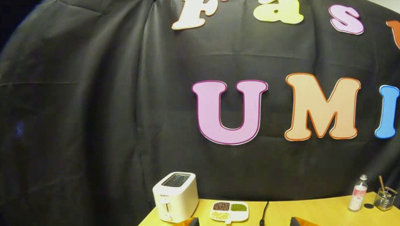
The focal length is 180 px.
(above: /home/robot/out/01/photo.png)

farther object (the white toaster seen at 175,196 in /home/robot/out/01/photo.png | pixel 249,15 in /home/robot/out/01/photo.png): pixel 249,15 in /home/robot/out/01/photo.png
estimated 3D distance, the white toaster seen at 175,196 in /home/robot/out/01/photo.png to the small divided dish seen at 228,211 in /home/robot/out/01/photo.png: 9.4 inches
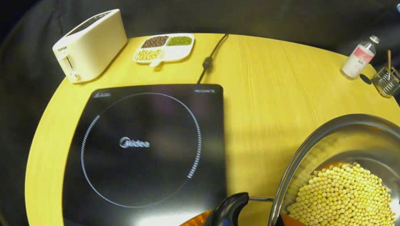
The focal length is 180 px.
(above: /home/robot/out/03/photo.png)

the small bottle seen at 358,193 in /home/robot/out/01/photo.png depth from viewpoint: 16.6 inches
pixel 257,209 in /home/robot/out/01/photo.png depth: 23.8 inches
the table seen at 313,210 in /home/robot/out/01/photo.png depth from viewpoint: 20.4 inches
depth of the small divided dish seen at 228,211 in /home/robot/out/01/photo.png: 23.7 inches
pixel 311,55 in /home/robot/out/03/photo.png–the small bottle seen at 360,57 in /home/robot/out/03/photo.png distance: 6.5 inches
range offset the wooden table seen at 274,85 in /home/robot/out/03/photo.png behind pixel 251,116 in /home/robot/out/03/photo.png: 2.1 inches
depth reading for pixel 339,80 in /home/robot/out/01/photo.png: 22.4 inches
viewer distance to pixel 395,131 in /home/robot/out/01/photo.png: 18.3 inches
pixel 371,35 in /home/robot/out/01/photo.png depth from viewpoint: 20.0 inches
